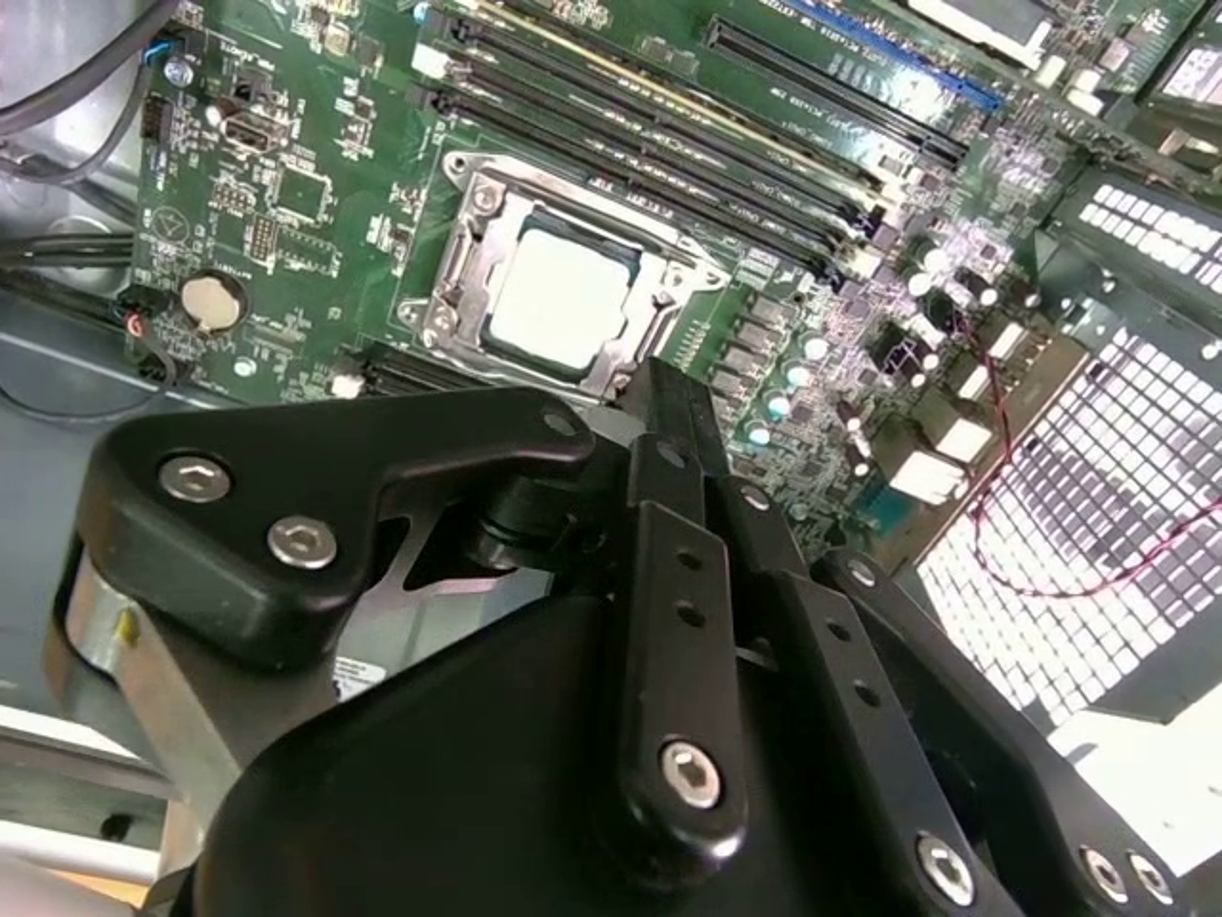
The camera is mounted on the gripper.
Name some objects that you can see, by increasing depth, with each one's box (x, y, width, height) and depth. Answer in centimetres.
black cable: [0, 0, 179, 138], 19.1 cm
black RAM slot: [706, 17, 262, 153], 22.1 cm
black RAM slot: [504, 0, 380, 191], 24.6 cm
black cable: [0, 329, 178, 97], 24.8 cm
green motherboard: [136, 0, 1076, 554], 25.4 cm
black cable: [0, 63, 151, 124], 26.3 cm
black cable: [0, 250, 132, 19], 27.3 cm
black cable: [0, 269, 122, 63], 28.6 cm

